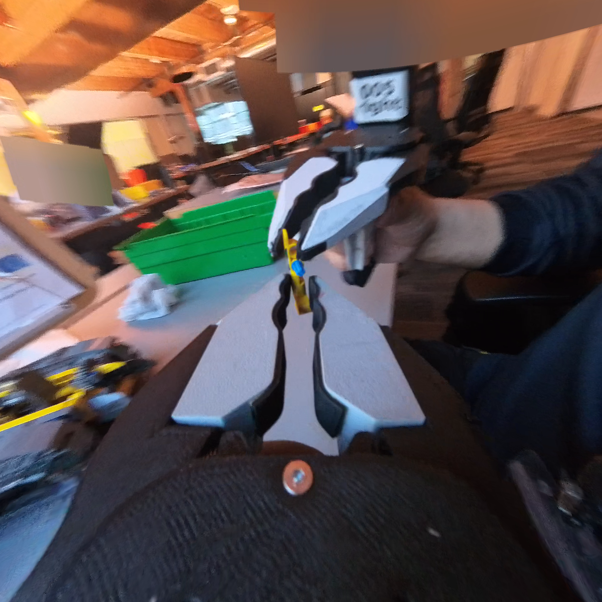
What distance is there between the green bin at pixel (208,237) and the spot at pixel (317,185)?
35.0 cm
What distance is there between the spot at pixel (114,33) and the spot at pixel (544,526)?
601.0 cm
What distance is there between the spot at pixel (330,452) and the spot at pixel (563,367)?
17.6 cm
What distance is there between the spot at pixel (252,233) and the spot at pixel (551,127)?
556.2 cm
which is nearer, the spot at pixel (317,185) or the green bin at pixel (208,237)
The spot at pixel (317,185) is nearer.
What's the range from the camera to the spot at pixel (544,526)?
13.0 cm, roughly.
